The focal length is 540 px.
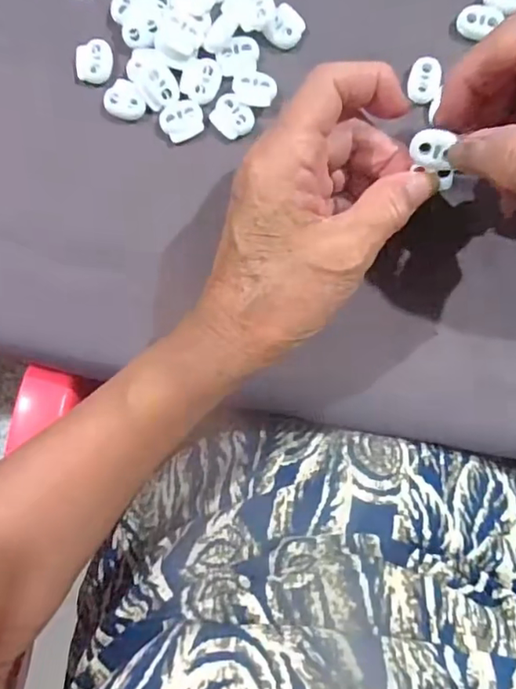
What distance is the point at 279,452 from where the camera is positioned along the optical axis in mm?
286

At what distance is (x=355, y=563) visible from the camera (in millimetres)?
222

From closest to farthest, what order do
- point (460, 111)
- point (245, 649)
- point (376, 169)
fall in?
point (245, 649) < point (460, 111) < point (376, 169)

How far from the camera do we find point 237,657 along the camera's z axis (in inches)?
7.20

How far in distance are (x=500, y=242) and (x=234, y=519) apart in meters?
0.187

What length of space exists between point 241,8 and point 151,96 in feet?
0.210

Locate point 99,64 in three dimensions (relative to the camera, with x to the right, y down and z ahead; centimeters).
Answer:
(-8.3, -14.8, 28.4)

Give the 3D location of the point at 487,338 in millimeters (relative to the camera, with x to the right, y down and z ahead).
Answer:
(112, -3, 262)

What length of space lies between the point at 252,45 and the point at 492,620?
283mm

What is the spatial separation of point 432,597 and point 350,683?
5.2 cm

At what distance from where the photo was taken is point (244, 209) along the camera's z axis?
8.28 inches

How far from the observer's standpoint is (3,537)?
0.235m

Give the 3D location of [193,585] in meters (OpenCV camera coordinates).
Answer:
(-0.030, 0.111, 0.246)

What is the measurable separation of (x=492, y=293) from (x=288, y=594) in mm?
169

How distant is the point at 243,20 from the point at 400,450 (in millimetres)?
233

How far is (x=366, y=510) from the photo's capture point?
24.9 centimetres

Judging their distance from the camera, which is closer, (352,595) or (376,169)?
(352,595)

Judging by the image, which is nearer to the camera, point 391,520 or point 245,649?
point 245,649

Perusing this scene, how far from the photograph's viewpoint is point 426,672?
18.3 cm

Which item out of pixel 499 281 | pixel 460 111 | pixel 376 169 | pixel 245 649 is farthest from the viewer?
pixel 499 281

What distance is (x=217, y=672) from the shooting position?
0.585ft

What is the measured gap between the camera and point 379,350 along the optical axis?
26.8cm

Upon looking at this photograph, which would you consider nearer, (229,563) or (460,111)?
(460,111)
